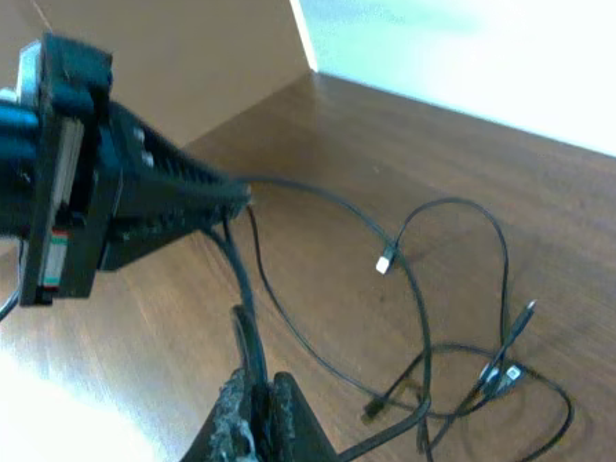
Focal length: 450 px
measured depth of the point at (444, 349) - 40.0 cm
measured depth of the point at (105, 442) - 41.5 cm
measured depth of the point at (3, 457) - 43.0 cm
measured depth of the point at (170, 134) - 80.6 cm
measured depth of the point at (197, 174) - 21.4 cm
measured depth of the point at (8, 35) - 60.5 cm
